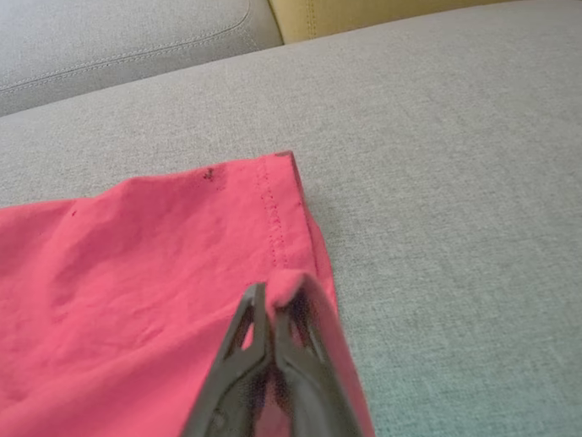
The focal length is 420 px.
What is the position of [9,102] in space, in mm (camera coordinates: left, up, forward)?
(360, 149, 516)

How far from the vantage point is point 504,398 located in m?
0.143

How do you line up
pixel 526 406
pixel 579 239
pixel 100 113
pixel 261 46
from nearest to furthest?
1. pixel 526 406
2. pixel 579 239
3. pixel 100 113
4. pixel 261 46

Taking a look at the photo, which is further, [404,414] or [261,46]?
[261,46]

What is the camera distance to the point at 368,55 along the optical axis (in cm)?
30.9

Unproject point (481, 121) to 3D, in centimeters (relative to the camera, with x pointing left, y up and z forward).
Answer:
(-10.4, 5.3, 23.7)

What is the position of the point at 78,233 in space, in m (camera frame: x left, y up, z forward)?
(0.089, -0.007, 0.173)

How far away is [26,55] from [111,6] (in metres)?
0.142

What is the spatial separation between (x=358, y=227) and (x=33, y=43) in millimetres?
581

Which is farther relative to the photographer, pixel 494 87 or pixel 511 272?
pixel 494 87

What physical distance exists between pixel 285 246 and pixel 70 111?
26.2 cm

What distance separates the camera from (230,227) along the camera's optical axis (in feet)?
0.562

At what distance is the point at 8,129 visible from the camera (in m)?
0.329

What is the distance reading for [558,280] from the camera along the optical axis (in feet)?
0.552

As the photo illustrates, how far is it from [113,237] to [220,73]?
0.655 feet

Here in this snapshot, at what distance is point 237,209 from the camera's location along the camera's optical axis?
0.176 meters

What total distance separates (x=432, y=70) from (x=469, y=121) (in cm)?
6.2

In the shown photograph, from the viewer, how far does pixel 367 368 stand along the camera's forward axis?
153 mm

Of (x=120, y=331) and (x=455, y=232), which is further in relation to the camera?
(x=455, y=232)

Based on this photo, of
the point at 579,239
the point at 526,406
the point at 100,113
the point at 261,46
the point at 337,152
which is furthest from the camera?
the point at 261,46

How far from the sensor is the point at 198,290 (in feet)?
0.513

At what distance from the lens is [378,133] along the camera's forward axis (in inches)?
9.43

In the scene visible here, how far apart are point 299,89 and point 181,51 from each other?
0.309 meters
